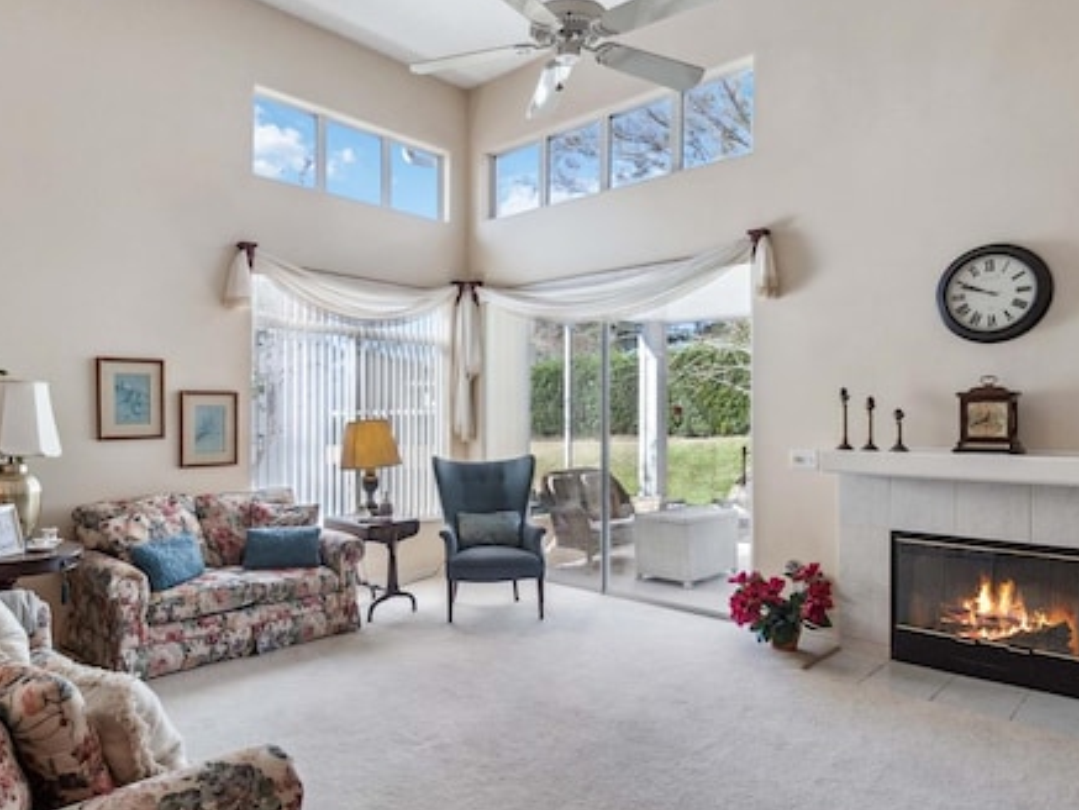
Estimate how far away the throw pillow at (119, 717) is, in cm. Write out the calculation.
Endpoints: (54, 650), (143, 780)
True size ≈ 34.0 cm
Size in the image = √((143 - 54)² + (780 - 650)²) = 158 px
Focal length ≈ 790 px
Distance = focal length · true size / size in the image = 790 · 34.0 / 158 = 170.0 cm
